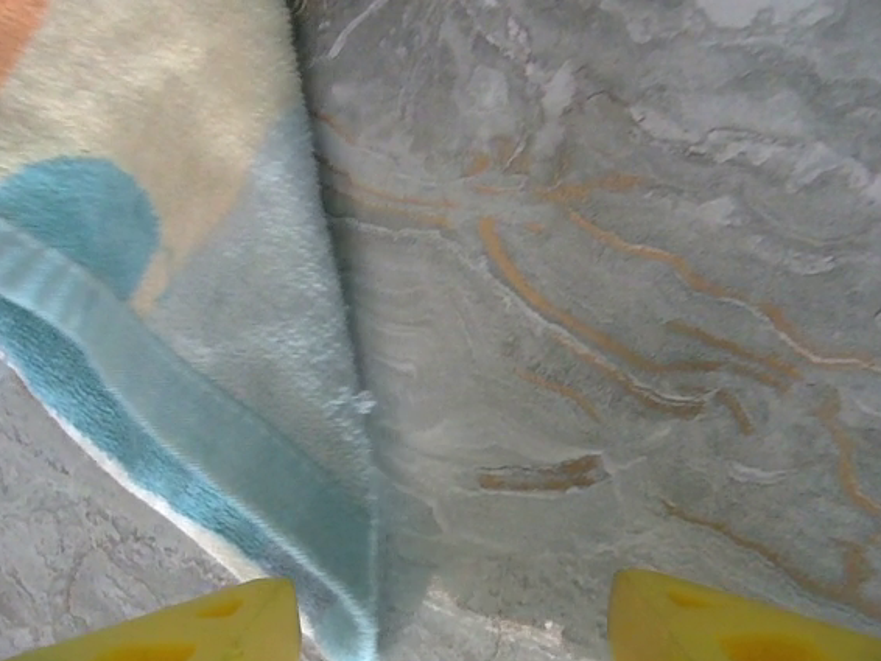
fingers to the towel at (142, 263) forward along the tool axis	2 inches
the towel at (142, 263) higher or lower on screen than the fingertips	higher
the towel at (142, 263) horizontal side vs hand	left
